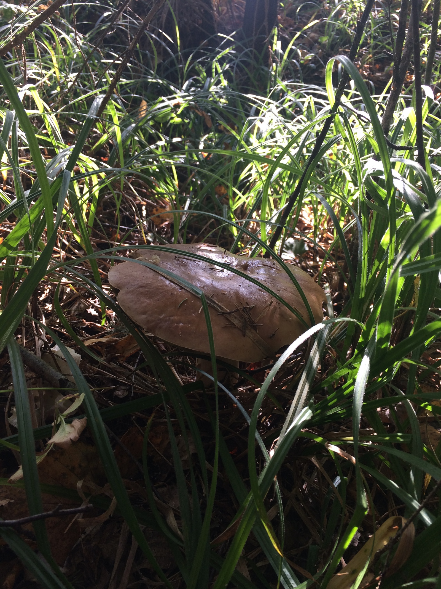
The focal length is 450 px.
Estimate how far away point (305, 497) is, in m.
0.398
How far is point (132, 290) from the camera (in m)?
0.410
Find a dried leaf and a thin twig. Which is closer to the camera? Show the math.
Dried leaf: pixel (69, 433), depth ≈ 31.3 cm
Thin twig: pixel (45, 370), depth ≈ 40.7 cm
Comparison: 31.3 < 40.7
Answer: dried leaf
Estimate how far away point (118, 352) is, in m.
0.506
